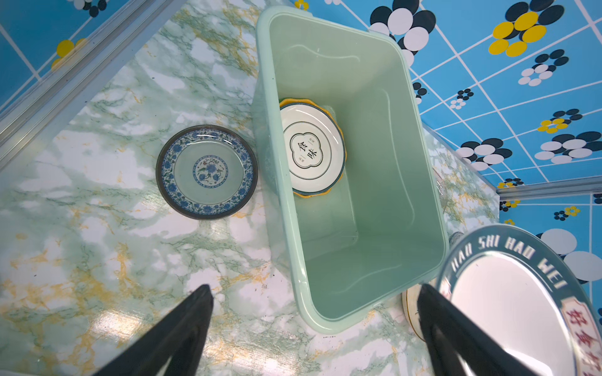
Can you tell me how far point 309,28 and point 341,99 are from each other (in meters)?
0.184

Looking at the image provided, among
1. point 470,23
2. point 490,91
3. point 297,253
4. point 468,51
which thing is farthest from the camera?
point 490,91

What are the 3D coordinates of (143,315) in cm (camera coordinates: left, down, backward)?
(23.6, 18.2, -29.6)

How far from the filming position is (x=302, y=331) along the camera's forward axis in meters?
0.394

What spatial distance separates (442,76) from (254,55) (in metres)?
0.489

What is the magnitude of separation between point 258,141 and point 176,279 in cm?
24.0

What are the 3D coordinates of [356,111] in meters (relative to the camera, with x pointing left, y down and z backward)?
(-0.097, -0.130, -0.446)

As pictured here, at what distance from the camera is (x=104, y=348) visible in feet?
0.899

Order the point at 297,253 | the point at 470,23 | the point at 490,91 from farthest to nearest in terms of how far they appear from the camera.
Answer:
the point at 490,91 → the point at 470,23 → the point at 297,253

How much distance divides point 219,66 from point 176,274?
0.353 m

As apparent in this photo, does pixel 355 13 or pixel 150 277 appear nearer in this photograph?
pixel 150 277

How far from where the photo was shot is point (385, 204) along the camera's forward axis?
40.5cm

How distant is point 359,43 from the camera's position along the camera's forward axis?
340 millimetres

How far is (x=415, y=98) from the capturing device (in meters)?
0.351

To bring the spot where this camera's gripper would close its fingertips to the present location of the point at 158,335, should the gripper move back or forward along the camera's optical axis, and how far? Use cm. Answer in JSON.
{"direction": "back", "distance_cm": 3.0}

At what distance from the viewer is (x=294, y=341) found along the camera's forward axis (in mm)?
385

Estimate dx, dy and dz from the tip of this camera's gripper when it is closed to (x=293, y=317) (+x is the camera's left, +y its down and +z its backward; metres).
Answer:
(0.032, 0.195, -0.296)

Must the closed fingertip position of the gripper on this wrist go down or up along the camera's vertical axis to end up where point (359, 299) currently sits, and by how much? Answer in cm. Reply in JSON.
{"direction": "down", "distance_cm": 8.8}

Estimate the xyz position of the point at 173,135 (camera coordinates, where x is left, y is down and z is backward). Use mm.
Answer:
(231, -65, -353)

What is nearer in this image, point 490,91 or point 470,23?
point 470,23

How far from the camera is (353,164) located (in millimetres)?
468

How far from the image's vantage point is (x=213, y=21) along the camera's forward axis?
41.8 centimetres

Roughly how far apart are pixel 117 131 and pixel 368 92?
43.0cm

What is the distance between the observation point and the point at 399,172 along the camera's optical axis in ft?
1.227

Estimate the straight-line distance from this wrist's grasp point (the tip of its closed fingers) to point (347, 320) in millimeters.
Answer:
167

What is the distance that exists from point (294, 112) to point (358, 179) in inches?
7.50
